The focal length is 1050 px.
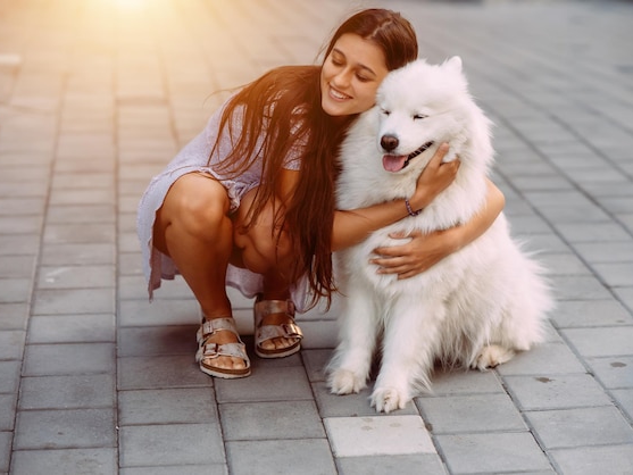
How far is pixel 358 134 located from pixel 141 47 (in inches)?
237

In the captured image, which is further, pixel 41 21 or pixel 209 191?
pixel 41 21

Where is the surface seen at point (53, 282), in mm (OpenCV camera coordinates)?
(-1012, 173, 4045)

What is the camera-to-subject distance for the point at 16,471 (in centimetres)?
273

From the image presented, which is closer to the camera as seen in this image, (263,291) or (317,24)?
(263,291)

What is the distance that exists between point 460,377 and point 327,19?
7.99 meters

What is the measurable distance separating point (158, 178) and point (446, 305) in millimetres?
1002

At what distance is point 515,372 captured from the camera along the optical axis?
3426 millimetres

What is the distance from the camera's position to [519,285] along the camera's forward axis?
134 inches

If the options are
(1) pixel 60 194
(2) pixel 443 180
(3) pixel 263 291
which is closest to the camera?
(2) pixel 443 180

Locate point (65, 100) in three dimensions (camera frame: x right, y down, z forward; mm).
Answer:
(-1633, -890, 6822)

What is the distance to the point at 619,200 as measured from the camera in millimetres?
5245

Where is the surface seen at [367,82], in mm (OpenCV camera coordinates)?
(147, -447, 3019)

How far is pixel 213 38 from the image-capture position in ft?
30.9

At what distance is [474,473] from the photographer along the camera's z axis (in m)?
2.79

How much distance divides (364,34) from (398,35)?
10 centimetres

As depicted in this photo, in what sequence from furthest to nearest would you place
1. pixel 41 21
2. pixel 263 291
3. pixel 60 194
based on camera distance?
1. pixel 41 21
2. pixel 60 194
3. pixel 263 291

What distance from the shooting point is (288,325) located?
357cm

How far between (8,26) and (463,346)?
23.3ft

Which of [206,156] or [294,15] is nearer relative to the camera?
[206,156]

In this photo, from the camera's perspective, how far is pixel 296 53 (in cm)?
873

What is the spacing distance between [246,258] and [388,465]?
0.91 metres

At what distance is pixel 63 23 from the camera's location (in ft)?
32.2
